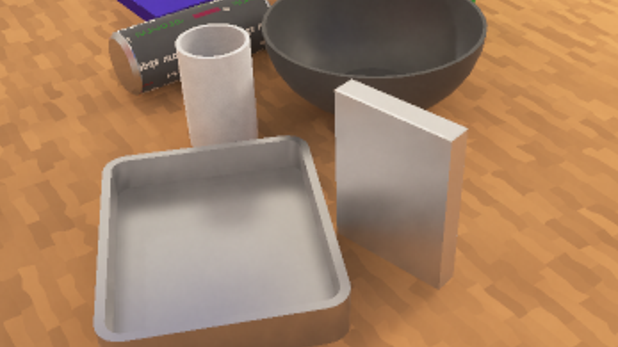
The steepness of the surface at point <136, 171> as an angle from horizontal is 90 deg.
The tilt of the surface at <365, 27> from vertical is 39 deg.
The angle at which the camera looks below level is 38 deg.
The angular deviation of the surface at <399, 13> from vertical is 27 deg.
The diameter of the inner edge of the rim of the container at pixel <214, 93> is 4.5 cm.
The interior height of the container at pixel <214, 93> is 7.4 cm.
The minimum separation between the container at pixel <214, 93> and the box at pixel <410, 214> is 11.0 cm.
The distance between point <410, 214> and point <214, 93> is 17.3 cm.
